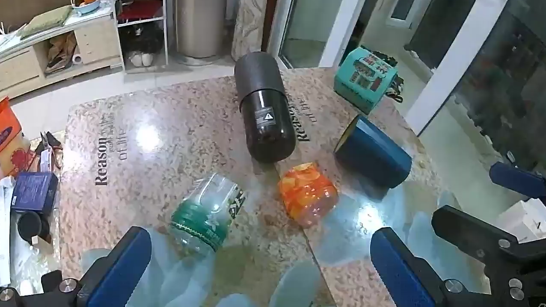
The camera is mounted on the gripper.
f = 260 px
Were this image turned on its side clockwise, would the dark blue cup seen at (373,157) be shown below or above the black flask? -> Below.
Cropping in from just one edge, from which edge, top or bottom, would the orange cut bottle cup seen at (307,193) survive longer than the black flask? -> Top.
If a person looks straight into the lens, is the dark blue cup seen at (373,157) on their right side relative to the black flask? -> No.
